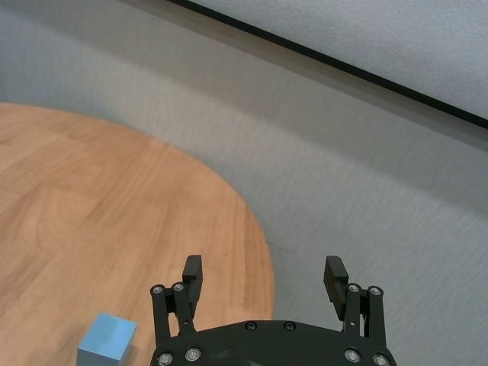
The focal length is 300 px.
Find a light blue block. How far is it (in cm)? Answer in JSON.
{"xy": [105, 345], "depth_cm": 21.1}
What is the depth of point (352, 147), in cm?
50.8
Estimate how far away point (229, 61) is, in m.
0.505
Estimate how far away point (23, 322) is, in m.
0.233
